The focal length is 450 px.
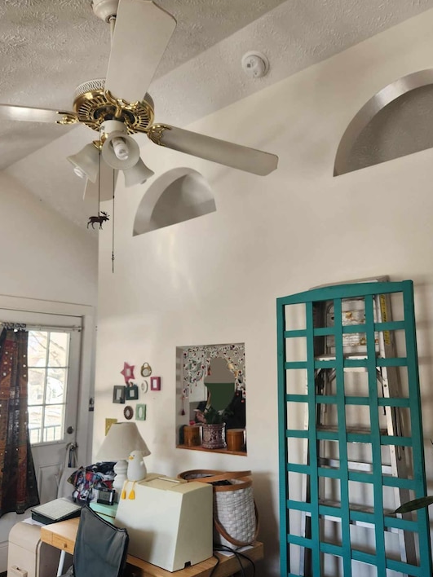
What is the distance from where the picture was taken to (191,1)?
2060mm

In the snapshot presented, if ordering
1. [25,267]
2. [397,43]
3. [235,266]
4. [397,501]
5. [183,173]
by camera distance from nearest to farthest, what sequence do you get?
1. [397,501]
2. [397,43]
3. [235,266]
4. [183,173]
5. [25,267]

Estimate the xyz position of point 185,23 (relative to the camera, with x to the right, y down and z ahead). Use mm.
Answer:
(-148, -1277, 2229)

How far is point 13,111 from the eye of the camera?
1.71m

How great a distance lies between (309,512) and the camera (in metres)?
2.05

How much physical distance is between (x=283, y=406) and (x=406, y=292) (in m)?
0.80

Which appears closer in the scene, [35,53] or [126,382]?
[35,53]

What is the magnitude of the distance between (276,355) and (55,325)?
2.58 m

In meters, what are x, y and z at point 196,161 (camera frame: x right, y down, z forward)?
(-0.14, -0.85, 3.08)

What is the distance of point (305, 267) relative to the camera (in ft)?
8.01

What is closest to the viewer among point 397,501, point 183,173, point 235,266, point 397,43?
point 397,501

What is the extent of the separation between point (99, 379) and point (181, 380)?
2.57ft

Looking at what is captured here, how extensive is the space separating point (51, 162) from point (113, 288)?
121 cm

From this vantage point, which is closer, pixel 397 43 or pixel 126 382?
pixel 397 43

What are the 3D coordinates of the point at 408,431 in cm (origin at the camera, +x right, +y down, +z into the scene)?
(85, 63, 197)

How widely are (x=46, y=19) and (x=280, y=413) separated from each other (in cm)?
210

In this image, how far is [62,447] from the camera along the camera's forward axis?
13.6 feet

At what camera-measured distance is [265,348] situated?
2.53 meters

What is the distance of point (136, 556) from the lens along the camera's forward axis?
2000mm

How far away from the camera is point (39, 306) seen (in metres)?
4.15

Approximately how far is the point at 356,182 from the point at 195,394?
166 cm

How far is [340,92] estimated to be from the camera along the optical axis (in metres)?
2.44
